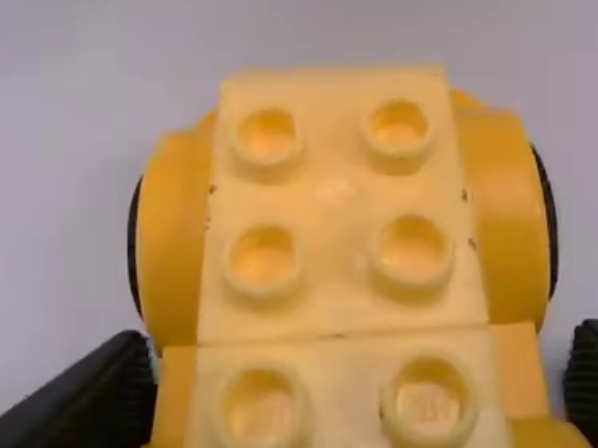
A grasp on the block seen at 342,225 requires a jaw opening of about 3.1 cm.
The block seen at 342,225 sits 7.3 cm from the camera.
